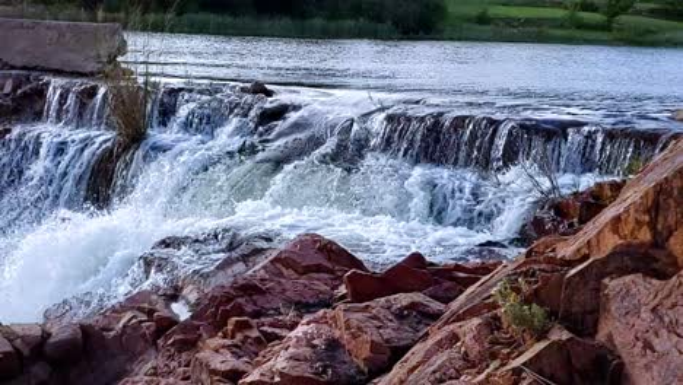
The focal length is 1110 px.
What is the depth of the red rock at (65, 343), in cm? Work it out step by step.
Edges: (63, 324), (63, 363)
Actual size ≈ 25.0 cm
Size in the image = 363 − 324 = 39 px
Distance from the camera = focal length × actual size ÷ size in the image = 1110 × 25.0 ÷ 39 = 711.5 cm
